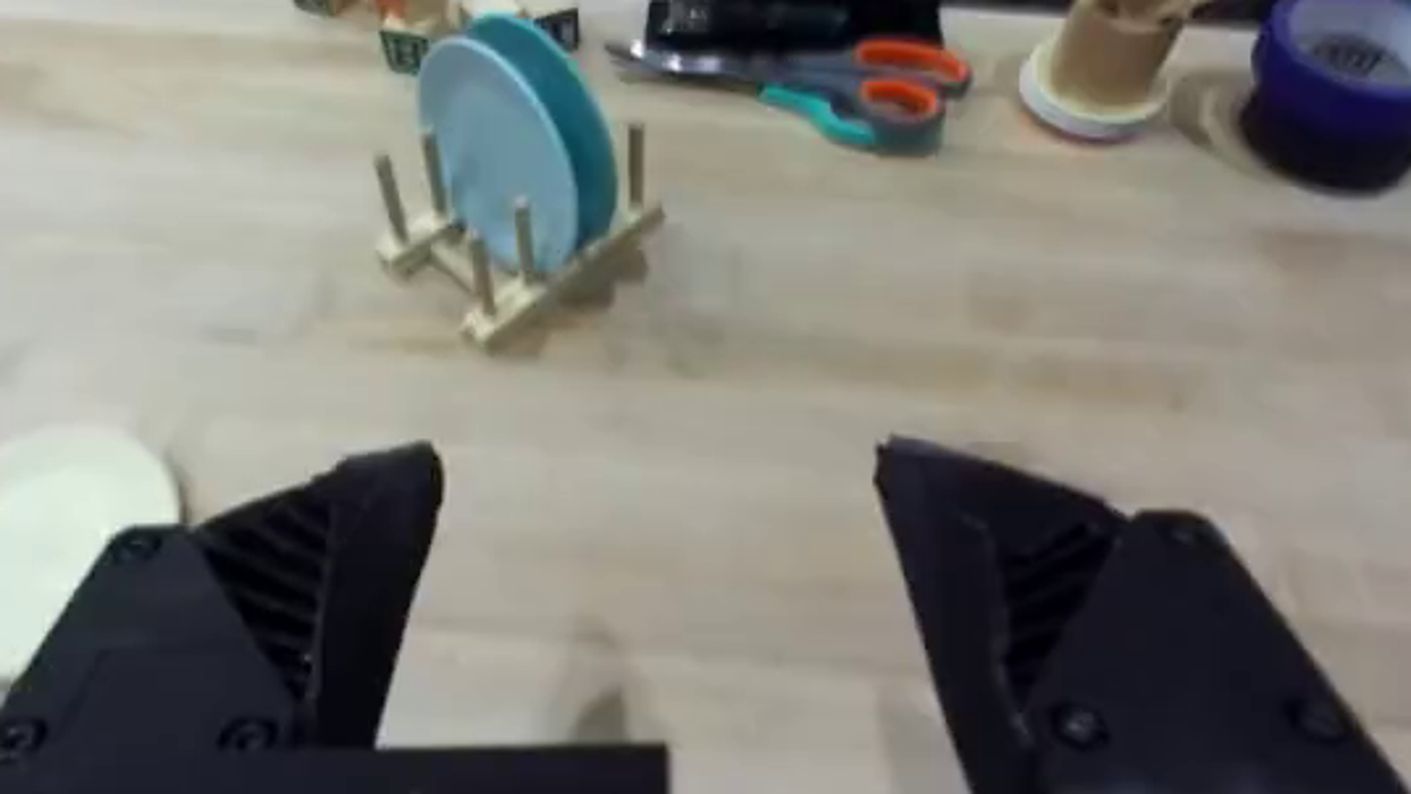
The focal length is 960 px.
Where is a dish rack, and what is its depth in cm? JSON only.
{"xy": [516, 293], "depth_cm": 46.7}
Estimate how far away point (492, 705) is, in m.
0.377
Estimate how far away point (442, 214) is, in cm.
49.2
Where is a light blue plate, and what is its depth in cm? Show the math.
Pixel: (511, 35)
Edge pixels: (503, 16), (611, 212)
Size in pixels = sqrt((611 - 503)**2 + (212 - 16)**2) = 224 px
Actual size ~ 9.6 cm
Distance from the camera = focal length * actual size / size in pixels = 960 * 9.6 / 224 = 41.1 cm
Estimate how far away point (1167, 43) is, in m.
0.513
